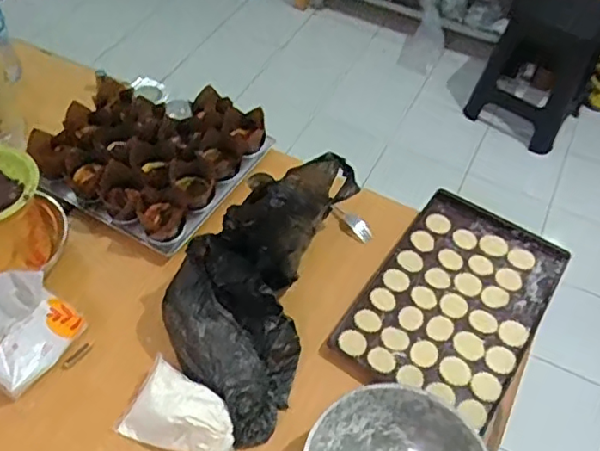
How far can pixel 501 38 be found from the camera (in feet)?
7.622

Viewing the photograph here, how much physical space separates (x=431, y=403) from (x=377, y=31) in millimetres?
1873

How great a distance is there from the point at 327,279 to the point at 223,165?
0.248m

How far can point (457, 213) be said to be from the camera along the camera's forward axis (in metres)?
1.016

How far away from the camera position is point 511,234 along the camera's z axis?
0.999 m

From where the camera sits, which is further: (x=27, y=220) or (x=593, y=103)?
(x=593, y=103)

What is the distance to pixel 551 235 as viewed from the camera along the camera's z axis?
2477 millimetres

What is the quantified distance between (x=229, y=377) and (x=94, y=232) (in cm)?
33.8

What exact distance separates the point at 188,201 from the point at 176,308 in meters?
0.199

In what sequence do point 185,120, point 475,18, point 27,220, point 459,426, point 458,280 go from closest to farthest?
point 459,426 < point 27,220 < point 458,280 < point 185,120 < point 475,18

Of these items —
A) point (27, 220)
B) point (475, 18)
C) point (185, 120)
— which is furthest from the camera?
point (475, 18)

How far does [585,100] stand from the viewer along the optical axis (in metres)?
2.471

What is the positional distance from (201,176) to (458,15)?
1.643 meters

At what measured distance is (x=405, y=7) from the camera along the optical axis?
2.238m

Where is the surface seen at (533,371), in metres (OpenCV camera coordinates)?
(0.659, 0.412, 1.695)

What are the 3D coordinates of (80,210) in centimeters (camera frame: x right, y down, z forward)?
(-34.2, -2.3, 93.4)

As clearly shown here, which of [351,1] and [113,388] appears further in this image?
[351,1]

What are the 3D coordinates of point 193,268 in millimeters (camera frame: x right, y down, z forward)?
(-141, 58, 799)

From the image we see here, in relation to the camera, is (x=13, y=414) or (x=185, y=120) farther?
(x=185, y=120)

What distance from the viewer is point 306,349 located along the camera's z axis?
84.7 centimetres

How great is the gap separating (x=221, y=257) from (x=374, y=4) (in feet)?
5.800

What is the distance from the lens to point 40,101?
3.460 feet

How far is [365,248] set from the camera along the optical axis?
97.0 cm
